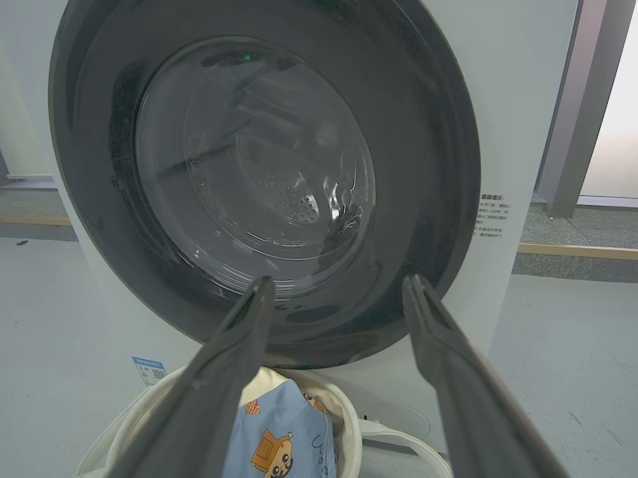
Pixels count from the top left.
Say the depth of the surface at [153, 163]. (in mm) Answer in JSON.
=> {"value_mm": 425}
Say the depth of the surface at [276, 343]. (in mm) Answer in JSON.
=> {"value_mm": 433}
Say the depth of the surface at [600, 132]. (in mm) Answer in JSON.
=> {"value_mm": 1069}
